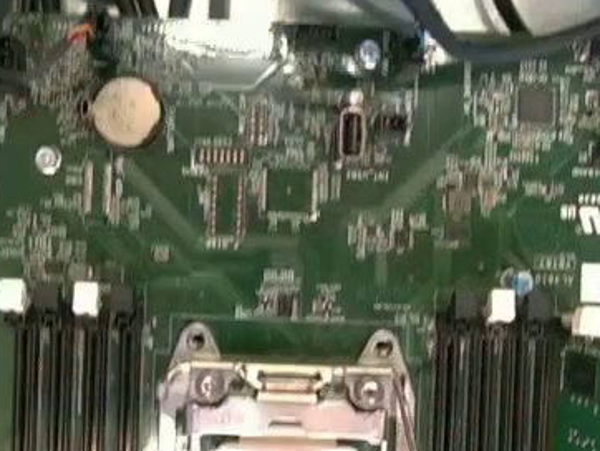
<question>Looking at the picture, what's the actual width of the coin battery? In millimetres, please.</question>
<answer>22</answer>
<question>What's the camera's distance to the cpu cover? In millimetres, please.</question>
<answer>191</answer>
